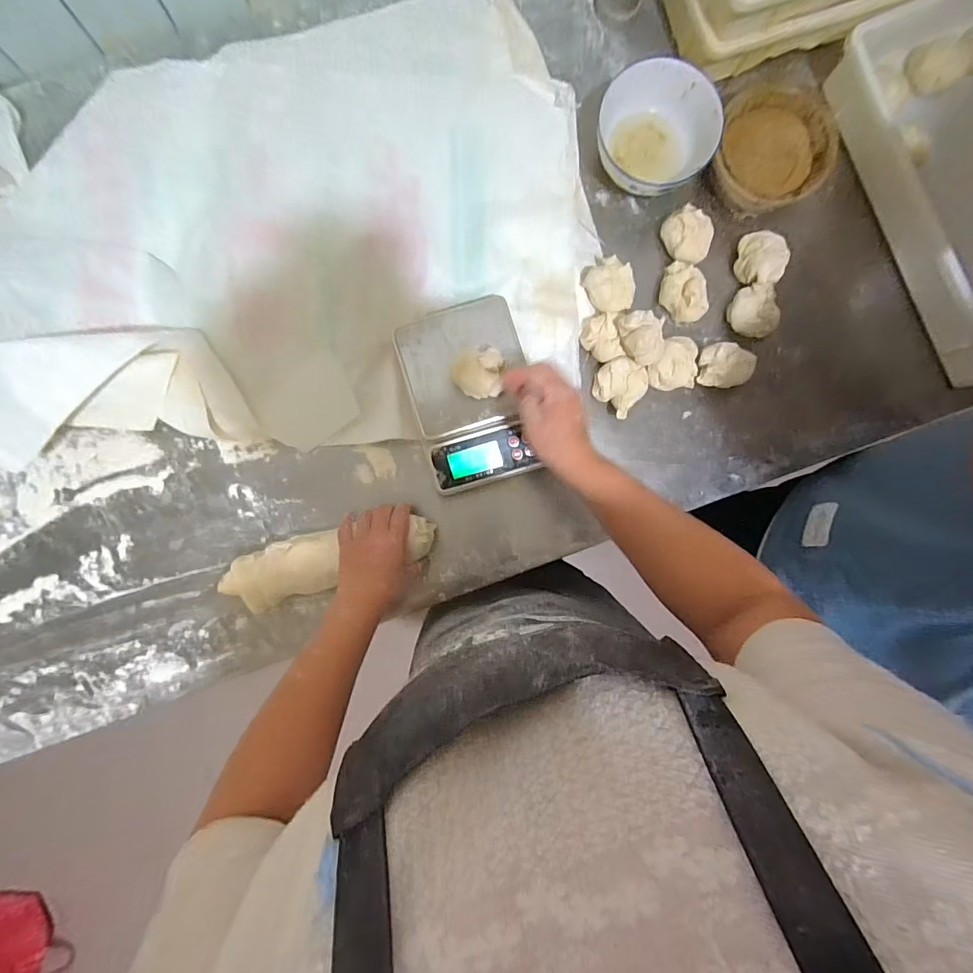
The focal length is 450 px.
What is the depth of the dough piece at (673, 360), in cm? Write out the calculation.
Endpoints: (673, 336), (673, 390)
True size ≈ 6.8 cm
Apparent size = 390 - 336 = 54 px
Depth = focal length · true size / apparent size = 450 · 6.8 / 54 = 56.7 cm
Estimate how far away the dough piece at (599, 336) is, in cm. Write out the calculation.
Endpoints: (593, 314), (606, 362)
True size ≈ 6.3 cm
Apparent size = √((606 - 593)² + (362 - 314)²) = 50 px
Depth = focal length · true size / apparent size = 450 · 6.3 / 50 = 56.7 cm
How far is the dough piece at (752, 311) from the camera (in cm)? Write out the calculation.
Endpoints: (754, 283), (754, 339)
True size ≈ 7.0 cm
Apparent size = 339 - 283 = 56 px
Depth = focal length · true size / apparent size = 450 · 7.0 / 56 = 56.2 cm
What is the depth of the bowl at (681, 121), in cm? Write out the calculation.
Endpoints: (658, 57), (658, 196)
True size ≈ 16.9 cm
Apparent size = 196 - 57 = 139 px
Depth = focal length · true size / apparent size = 450 · 16.9 / 139 = 54.7 cm
